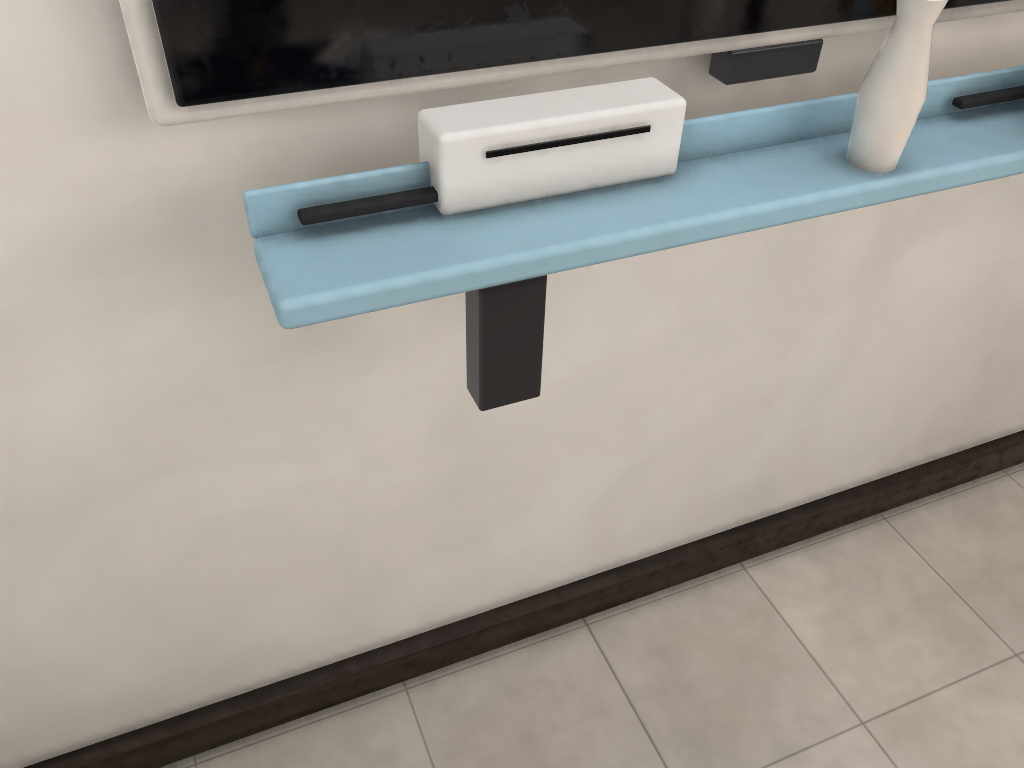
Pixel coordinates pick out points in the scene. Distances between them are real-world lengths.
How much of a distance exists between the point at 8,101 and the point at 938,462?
89.99 inches

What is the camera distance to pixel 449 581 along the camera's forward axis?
182.8cm

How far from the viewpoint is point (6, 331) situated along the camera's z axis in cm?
111.8

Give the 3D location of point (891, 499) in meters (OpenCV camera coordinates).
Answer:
(1.024, 0.312, 2.315)

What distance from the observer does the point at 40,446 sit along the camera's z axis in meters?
1.24

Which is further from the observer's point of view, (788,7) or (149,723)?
(149,723)

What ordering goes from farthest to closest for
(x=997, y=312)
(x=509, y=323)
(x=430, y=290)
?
(x=997, y=312) → (x=509, y=323) → (x=430, y=290)

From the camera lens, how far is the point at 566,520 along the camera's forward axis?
1.86 m

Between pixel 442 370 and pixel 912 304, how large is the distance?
1.09 m

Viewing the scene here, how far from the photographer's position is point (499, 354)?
974 millimetres

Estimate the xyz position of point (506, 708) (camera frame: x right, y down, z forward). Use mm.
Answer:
(-12, 711, 1880)

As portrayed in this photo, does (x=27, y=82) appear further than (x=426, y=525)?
No

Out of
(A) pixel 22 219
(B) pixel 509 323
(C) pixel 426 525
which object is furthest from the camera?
(C) pixel 426 525

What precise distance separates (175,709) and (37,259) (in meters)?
1.05

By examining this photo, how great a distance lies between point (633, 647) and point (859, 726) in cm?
50.8

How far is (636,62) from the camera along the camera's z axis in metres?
1.13

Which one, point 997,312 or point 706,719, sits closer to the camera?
point 706,719

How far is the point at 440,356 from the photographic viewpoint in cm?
143.4

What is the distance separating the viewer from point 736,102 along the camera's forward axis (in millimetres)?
1352

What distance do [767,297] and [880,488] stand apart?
89.1 cm

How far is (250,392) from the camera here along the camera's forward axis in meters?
1.33

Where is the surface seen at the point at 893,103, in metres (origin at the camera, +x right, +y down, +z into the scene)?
(0.440, -0.324, 0.990)

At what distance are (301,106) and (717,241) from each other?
0.81 meters
